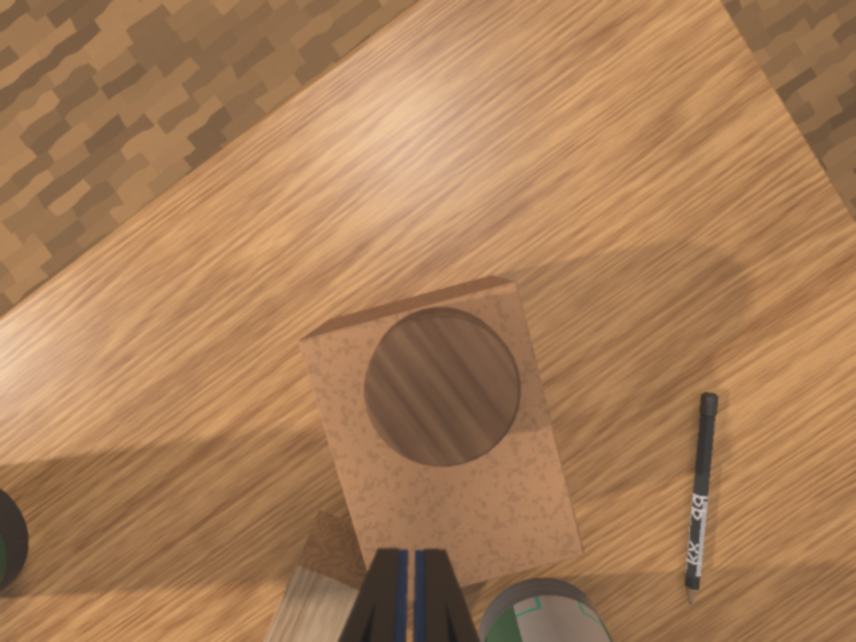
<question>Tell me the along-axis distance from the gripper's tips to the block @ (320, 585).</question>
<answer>11.7 cm</answer>
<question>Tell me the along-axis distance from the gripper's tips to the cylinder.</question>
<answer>7.8 cm</answer>
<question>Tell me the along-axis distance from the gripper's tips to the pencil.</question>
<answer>16.0 cm</answer>
